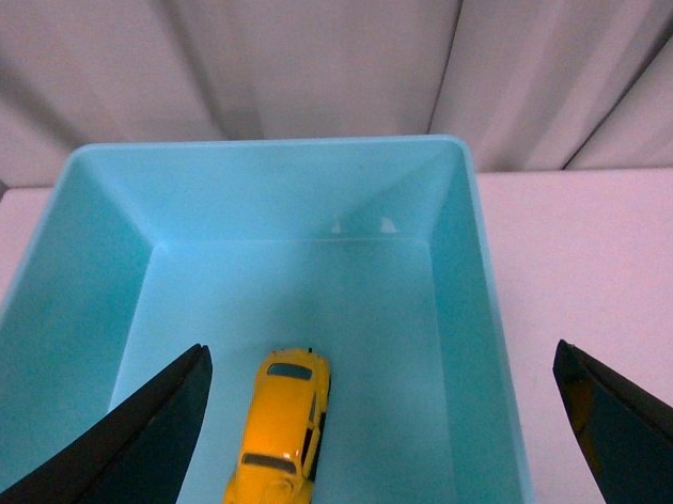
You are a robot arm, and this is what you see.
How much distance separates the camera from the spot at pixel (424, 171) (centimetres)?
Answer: 26.1 centimeters.
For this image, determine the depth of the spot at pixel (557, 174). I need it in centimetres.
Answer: 35.6 centimeters.
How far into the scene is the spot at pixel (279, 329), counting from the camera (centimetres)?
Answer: 29.5 centimeters.
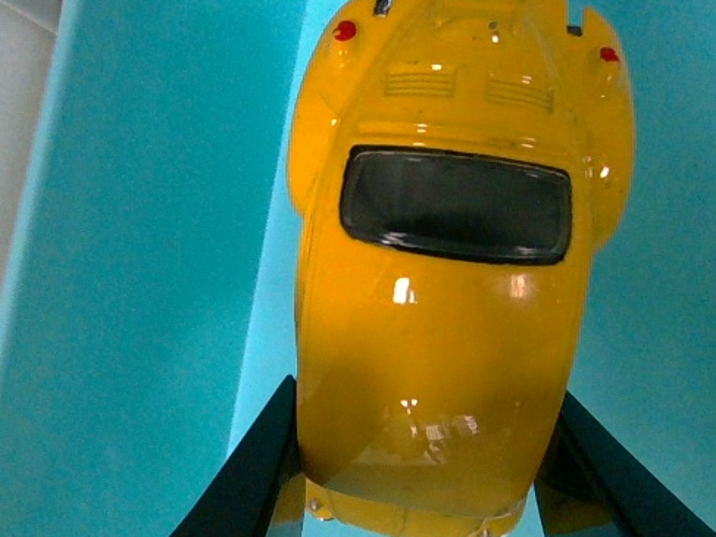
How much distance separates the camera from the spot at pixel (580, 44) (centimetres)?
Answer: 7.9 centimeters.
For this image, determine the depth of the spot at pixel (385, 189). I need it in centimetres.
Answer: 7.0 centimeters.
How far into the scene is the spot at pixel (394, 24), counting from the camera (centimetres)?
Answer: 7.8 centimeters.
